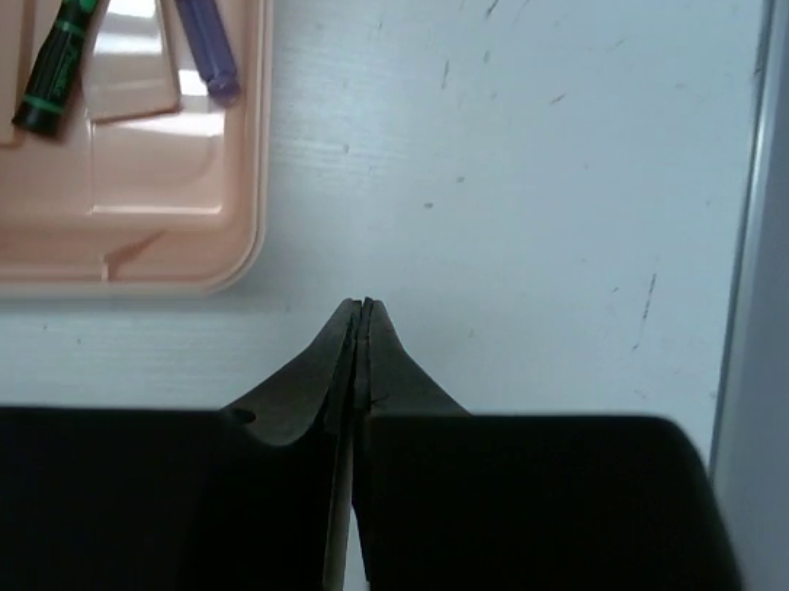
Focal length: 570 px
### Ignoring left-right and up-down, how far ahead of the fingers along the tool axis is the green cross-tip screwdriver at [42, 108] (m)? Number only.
0.124

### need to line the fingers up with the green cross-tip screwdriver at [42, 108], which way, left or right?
left

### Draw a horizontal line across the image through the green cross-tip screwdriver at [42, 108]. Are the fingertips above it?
no

